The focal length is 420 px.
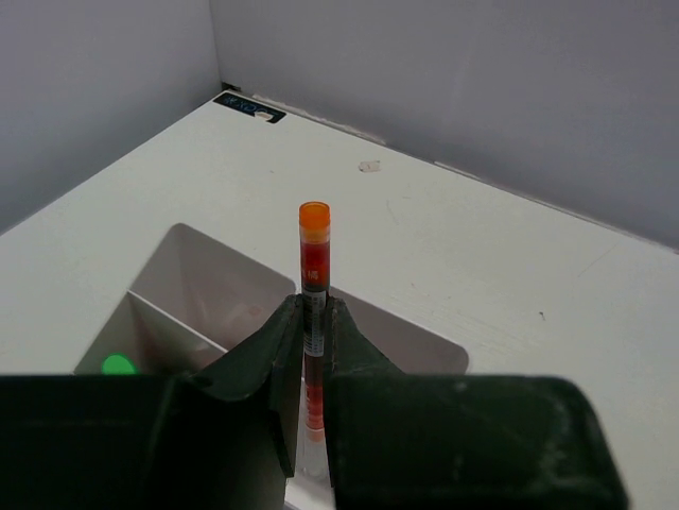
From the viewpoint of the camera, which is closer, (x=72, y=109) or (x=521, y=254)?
(x=521, y=254)

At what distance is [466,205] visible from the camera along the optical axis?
0.493 metres

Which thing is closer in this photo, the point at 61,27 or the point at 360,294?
the point at 360,294

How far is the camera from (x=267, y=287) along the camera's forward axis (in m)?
0.249

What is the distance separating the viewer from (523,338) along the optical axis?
1.240 ft

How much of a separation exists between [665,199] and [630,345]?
0.657ft

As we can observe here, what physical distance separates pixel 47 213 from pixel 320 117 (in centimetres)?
38.3

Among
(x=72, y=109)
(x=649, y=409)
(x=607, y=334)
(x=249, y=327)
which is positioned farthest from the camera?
(x=72, y=109)

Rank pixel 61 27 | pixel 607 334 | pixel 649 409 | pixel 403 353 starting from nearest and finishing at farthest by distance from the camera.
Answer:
pixel 403 353 → pixel 649 409 → pixel 607 334 → pixel 61 27

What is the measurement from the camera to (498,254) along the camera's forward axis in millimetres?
445

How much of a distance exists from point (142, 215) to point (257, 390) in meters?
0.431

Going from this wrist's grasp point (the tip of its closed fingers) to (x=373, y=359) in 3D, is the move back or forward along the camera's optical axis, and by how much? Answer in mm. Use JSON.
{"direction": "back", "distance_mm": 61}

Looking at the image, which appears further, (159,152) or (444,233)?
(159,152)

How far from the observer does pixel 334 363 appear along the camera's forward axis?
0.281ft

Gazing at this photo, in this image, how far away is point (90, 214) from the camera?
1.453 feet

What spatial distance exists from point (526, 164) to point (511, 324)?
238 millimetres

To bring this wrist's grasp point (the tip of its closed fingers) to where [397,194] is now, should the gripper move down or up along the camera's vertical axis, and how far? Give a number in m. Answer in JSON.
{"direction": "up", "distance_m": 0.093}

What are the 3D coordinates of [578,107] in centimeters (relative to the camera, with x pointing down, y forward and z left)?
(-16.6, 45.2, -27.1)

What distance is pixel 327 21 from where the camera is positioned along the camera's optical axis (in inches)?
20.84

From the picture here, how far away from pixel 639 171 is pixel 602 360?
235mm

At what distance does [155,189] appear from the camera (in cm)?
47.4

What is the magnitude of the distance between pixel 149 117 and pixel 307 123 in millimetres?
222

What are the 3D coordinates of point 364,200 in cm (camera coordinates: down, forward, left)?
(-6.8, 48.7, -3.8)

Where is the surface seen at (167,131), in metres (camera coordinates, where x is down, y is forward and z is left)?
(-0.170, 0.551, 0.219)

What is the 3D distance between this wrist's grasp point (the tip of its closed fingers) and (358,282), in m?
0.260

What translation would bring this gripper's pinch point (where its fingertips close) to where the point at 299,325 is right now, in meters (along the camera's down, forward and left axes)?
(0.004, -0.017, 0.005)

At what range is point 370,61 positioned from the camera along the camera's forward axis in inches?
21.08
